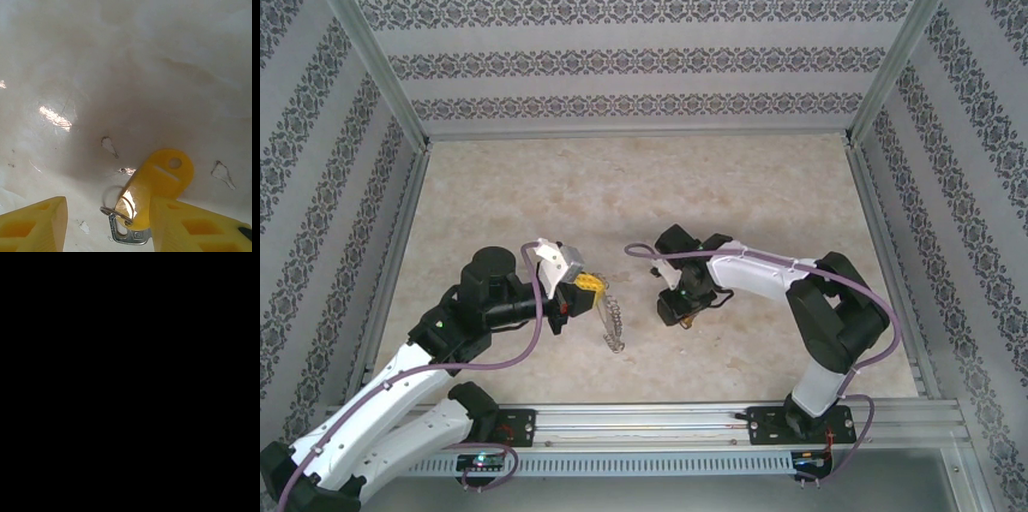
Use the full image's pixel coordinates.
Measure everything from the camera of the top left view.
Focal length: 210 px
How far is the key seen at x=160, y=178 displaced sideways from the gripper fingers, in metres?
Right 0.024m
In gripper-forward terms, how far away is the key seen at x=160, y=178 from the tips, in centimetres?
0.7cm
